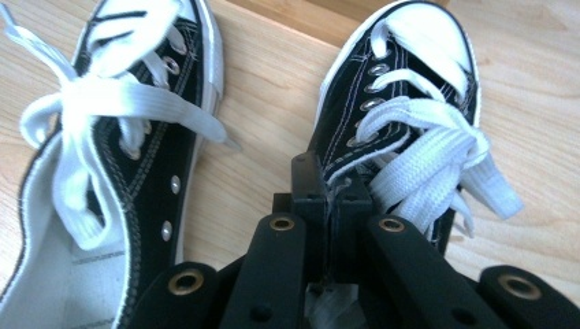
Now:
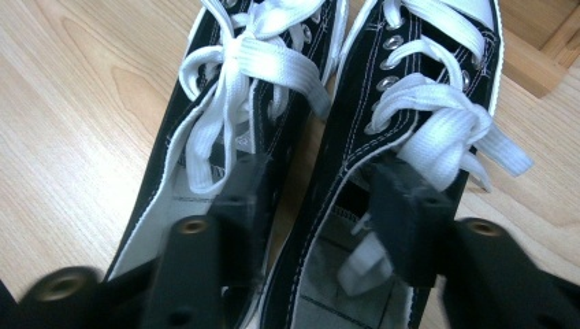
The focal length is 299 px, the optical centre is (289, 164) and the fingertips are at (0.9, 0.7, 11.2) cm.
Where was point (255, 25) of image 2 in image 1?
[98, 66]
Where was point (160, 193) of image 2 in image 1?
[29, 262]
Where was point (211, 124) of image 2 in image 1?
[73, 172]
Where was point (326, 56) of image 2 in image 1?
[201, 82]
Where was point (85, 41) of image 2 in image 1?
out of view
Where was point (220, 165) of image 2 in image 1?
[100, 213]
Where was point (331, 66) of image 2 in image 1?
[213, 91]
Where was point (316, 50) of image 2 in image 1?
[188, 78]
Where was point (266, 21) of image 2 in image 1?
[108, 59]
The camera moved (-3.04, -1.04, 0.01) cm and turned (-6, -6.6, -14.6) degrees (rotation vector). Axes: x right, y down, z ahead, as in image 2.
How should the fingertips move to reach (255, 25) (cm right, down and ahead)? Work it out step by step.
Match in image 1: (98, 66)
Lens distortion: small
With the camera's turn undone = (98, 66) rotated by (6, 6.6, 14.6) degrees = (169, -4)
Shift in x = 169 - 255 = -86 px
Pixels from centre = 169 - 289 = -120 px
Depth = (focal length * move right - pixels from centre * move ahead) / shift = (299 * (-3.04) - (-120) * 0.01) / (-86) = (-908.96 - (-1.2)) / (-86) = -907.76 / (-86) = 10.6 cm
Right of the camera = (x - centre x) * depth / focal length = (255 - 289) * 10.6 / 299 = -1.2 cm
Down from the camera = (y - centre y) * depth / focal length = (25 - 164) * 10.6 / 299 = -4.9 cm
Offset = (right, down, depth) - fingertips = (-1.2, -4.9, 10.6) - (0.9, 0.7, 11.2) = (-2.1, -5.6, -0.6) cm
Between the fingers? no
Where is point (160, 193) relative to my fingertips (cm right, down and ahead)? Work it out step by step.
Match in image 1: (29, 262)
Lens distortion: small
With the camera's turn undone = (29, 262) rotated by (6, 6.6, 14.6) degrees = (77, 165)
Shift in x = 77 - 160 = -83 px
Pixels from centre = 77 - 289 = -212 px
Depth = (focal length * move right - pixels from centre * move ahead) / shift = (299 * (-3.04) - (-212) * 0.01) / (-83) = (-908.96 - (-2.12)) / (-83) = -906.84 / (-83) = 10.9 cm
Right of the camera = (x - centre x) * depth / focal length = (160 - 289) * 10.9 / 299 = -4.7 cm
Down from the camera = (y - centre y) * depth / focal length = (193 - 164) * 10.9 / 299 = 1.1 cm
Offset = (right, down, depth) - fingertips = (-4.7, 1.1, 10.9) - (0.9, 0.7, 11.2) = (-5.6, 0.4, -0.3) cm
Between the fingers? no
